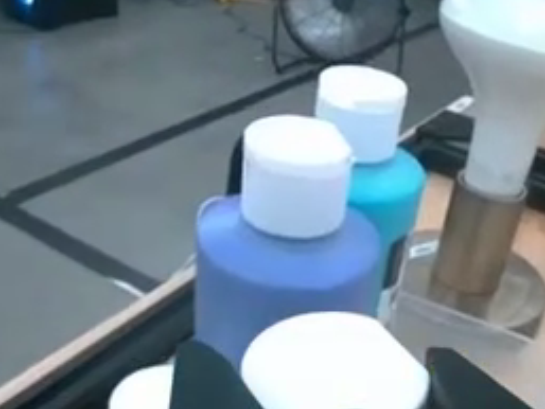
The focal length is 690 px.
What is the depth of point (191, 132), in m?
2.431
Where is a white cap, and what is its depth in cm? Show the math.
Location: (297, 155)
Opposite edges: (292, 238), (300, 118)
Span in the image = √((300 - 292)² + (238 - 118)²) = 120 px
True span ≈ 3.0 cm
Depth = focal length · true span / span in the image = 690 · 3.0 / 120 = 17.2 cm
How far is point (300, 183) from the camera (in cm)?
16.2
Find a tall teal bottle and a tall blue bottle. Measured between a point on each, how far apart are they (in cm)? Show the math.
Tall teal bottle: at (363, 94), depth ≈ 20.3 cm
Tall blue bottle: at (289, 249), depth ≈ 16.9 cm
Offset in the image plane ≈ 4.9 cm
Depth offset = 20.3 - 16.9 = 3.4 cm
Total distance = √(offset in the image plane² + depth offset²) = √(4.9² + 3.4²) = 6.0 cm
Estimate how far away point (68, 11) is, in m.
3.107
